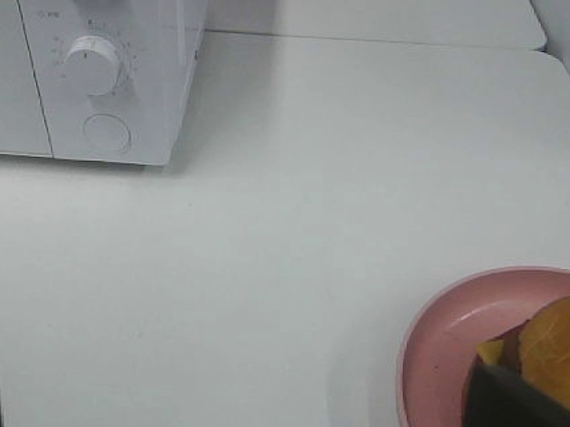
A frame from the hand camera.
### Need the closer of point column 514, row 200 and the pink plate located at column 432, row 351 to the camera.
The pink plate located at column 432, row 351

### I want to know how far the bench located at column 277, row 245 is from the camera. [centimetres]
47.9 centimetres

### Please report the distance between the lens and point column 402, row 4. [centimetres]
76.1 centimetres

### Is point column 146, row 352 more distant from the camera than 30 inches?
No

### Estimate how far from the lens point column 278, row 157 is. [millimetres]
555 millimetres

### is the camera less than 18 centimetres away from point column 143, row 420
No

